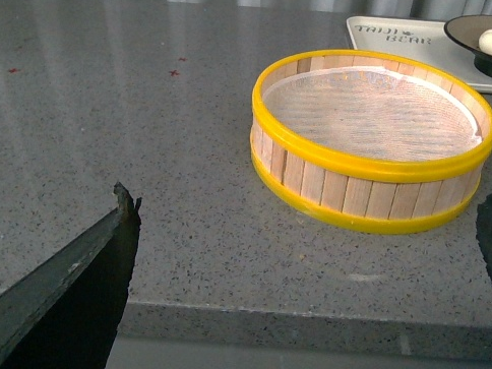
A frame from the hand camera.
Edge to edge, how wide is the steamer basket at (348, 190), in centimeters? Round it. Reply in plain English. The width across the steamer basket at (348, 190) works out to 18 centimeters.
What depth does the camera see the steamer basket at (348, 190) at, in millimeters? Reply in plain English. The steamer basket at (348, 190) appears at a camera distance of 300 millimeters.
